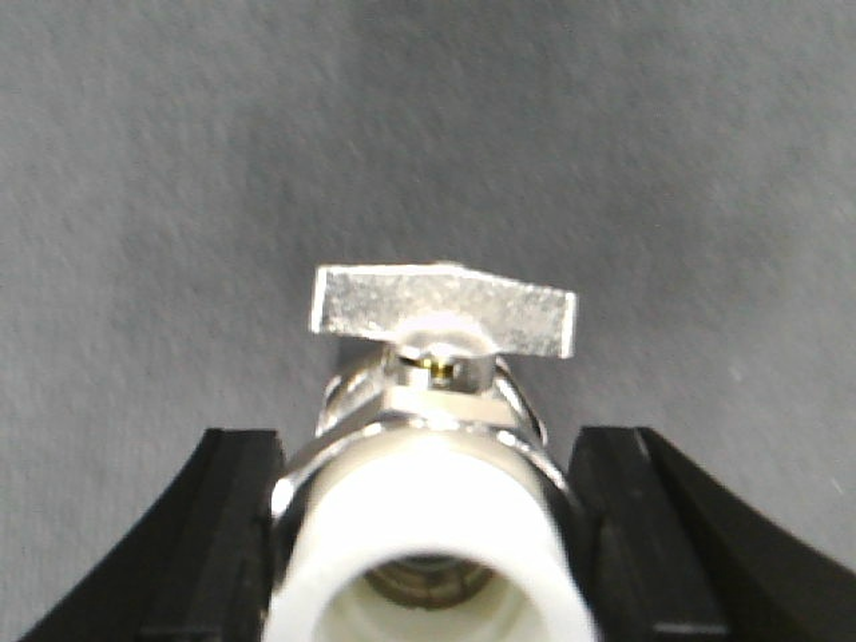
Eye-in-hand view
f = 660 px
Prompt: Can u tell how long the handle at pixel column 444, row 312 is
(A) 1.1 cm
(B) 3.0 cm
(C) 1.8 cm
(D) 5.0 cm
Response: D

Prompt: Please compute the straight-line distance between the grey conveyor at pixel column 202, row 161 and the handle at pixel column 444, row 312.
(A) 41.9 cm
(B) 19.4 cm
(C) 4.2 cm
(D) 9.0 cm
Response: D

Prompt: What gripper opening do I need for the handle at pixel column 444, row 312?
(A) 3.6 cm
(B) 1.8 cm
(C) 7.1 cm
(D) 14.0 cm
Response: B

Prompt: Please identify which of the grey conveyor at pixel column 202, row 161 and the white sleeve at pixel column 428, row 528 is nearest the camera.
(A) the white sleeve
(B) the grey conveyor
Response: A

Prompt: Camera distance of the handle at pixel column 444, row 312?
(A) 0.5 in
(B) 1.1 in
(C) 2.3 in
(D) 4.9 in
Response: D

